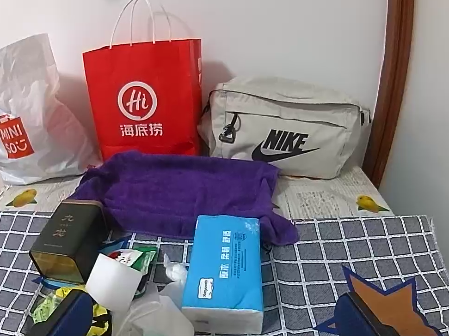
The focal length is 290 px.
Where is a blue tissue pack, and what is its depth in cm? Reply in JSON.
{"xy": [222, 297], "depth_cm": 29.5}
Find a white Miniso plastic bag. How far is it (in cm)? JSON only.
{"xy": [39, 141], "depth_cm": 50.1}
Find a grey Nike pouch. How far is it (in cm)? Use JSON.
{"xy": [304, 129], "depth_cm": 55.6}
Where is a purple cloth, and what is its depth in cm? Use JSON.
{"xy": [147, 194], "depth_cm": 54.2}
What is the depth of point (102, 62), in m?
0.491
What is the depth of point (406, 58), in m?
0.531
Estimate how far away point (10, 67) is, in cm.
39.1
